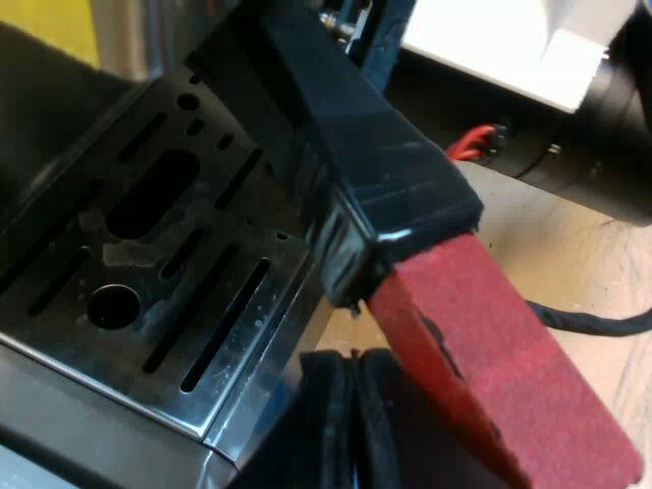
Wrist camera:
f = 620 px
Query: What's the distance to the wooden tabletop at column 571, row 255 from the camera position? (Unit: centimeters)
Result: 38.5 centimeters
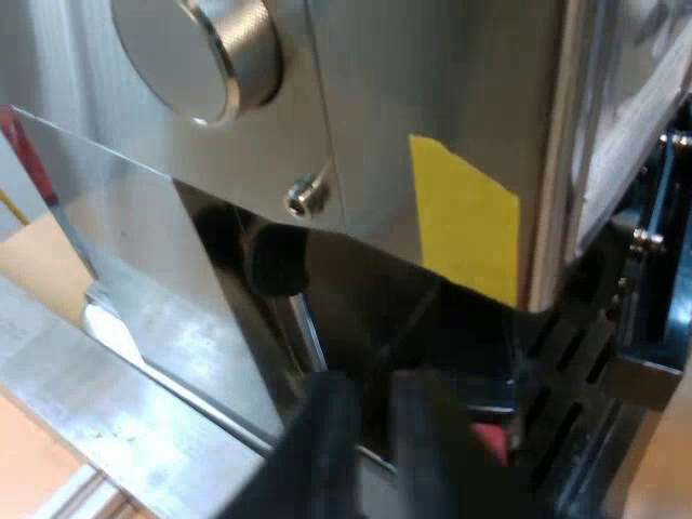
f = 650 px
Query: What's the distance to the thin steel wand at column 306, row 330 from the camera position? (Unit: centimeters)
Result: 27.9 centimeters
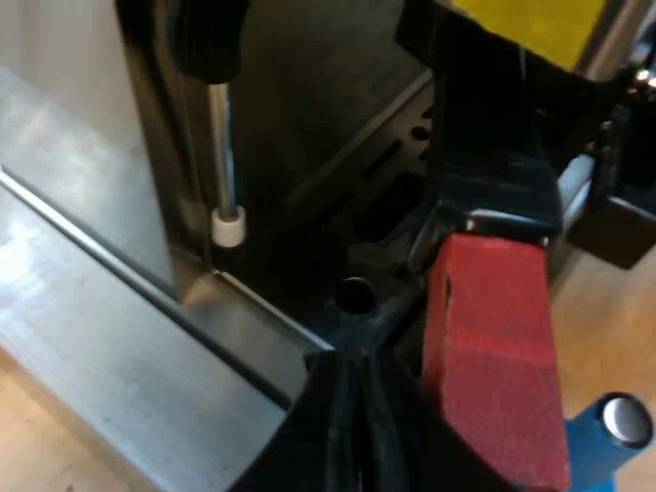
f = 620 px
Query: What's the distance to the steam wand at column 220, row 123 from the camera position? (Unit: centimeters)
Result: 21.4 centimeters
